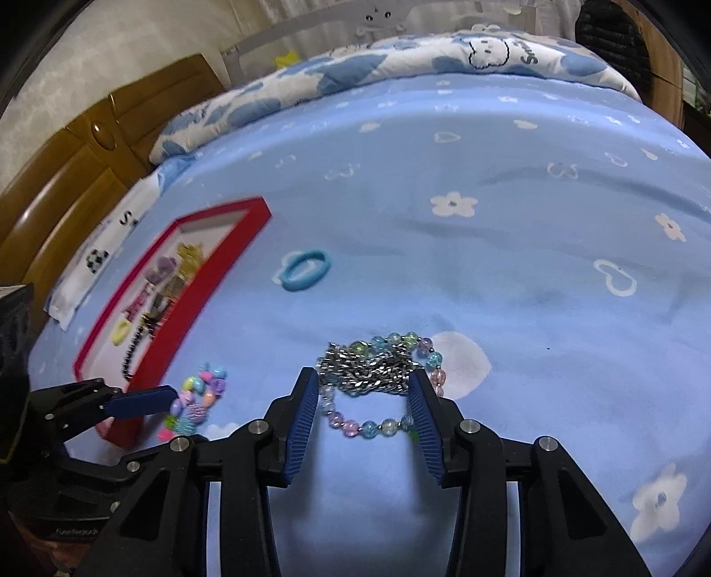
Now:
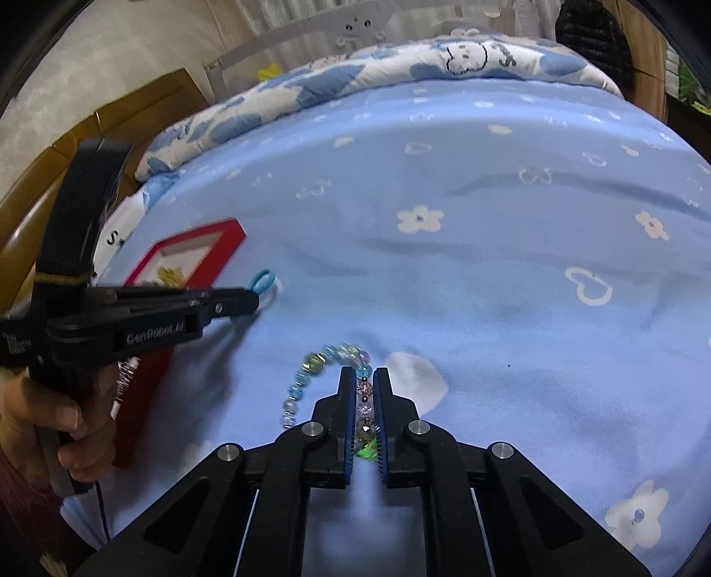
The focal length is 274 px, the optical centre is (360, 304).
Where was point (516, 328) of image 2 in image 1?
[551, 312]
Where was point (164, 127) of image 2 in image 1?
[179, 111]
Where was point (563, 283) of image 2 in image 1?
[591, 274]
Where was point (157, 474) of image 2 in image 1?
hidden
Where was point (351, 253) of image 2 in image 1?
[386, 234]
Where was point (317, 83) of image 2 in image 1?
[339, 71]
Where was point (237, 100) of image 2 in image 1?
[256, 85]
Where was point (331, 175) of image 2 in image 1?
[359, 159]
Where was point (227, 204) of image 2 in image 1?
[249, 184]
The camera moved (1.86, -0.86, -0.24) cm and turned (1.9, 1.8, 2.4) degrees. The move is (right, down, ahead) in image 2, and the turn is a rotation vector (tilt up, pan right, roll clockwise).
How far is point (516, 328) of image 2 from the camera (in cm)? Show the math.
In image 1: (551, 312)
Lens distortion: too large to triangulate
Depth by eye ≈ 13.4 cm
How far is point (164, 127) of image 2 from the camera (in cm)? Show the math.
In image 1: (179, 111)
Lens distortion: too large to triangulate
Depth by eye ≈ 89.2 cm
